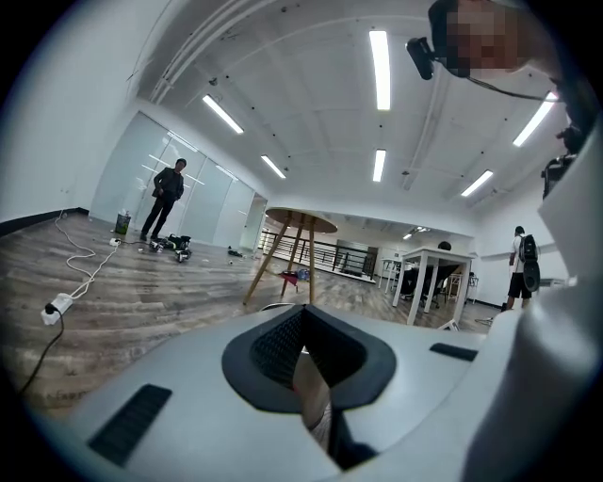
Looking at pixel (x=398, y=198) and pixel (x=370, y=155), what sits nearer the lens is pixel (x=370, y=155).
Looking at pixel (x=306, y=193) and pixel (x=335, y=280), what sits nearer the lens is pixel (x=335, y=280).
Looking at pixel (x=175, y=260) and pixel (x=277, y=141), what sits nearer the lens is pixel (x=175, y=260).
